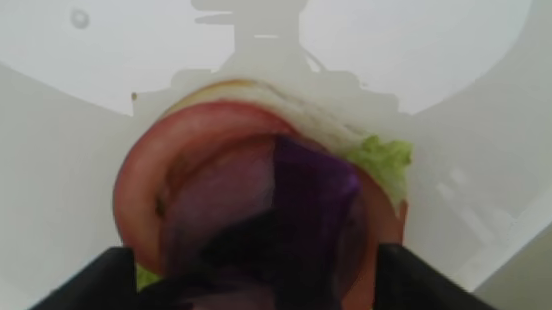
fingers -> the cabbage near (301, 241): lateral, vertical, depth? 1.1 cm to the right; 0.8 cm up; 0.5 cm forward
